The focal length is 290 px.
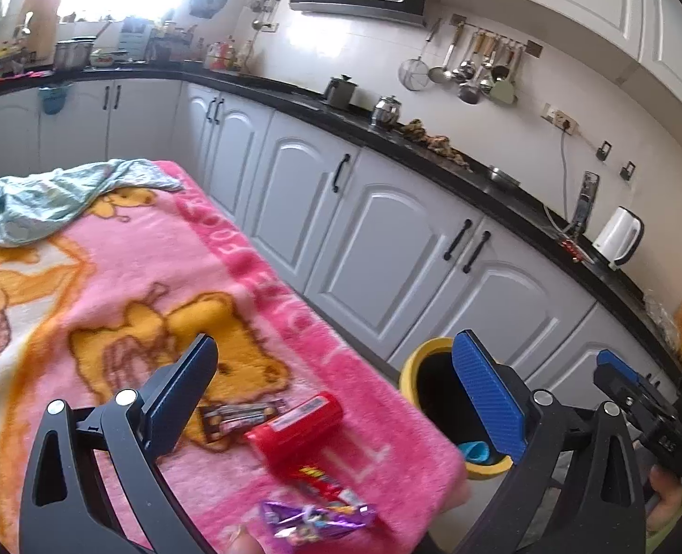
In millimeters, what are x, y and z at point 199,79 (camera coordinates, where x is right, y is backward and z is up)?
(-708, -1073, 986)

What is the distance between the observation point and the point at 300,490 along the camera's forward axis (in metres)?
0.192

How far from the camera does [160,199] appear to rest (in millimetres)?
421

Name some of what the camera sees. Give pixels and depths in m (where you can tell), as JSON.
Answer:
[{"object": "shiny purple wrapper", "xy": [316, 522]}, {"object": "pink blanket", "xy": [121, 265], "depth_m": 0.291}, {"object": "red cylindrical package", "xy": [296, 430], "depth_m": 0.215}, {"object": "yellow bin", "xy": [413, 359], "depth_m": 0.435}, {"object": "dark brown wrapper bar", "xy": [237, 418], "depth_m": 0.215}, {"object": "pale green cloth", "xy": [27, 204]}]

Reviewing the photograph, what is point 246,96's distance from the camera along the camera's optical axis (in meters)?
0.948

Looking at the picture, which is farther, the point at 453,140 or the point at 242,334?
the point at 453,140

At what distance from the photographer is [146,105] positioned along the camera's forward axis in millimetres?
1082

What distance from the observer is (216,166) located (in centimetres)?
119.5

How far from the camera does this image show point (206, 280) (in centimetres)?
33.9

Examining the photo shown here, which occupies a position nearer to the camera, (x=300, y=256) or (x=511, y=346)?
(x=511, y=346)

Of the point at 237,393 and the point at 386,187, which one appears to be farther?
the point at 386,187

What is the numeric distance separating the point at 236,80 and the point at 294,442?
1362mm

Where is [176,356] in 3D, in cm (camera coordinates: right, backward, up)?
(-16.2, -24.6, -8.2)

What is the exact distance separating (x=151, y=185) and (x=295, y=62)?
1.465 meters

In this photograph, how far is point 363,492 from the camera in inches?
8.12

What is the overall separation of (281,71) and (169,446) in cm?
195.4

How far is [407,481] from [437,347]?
0.293 meters

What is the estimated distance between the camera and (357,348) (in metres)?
1.042
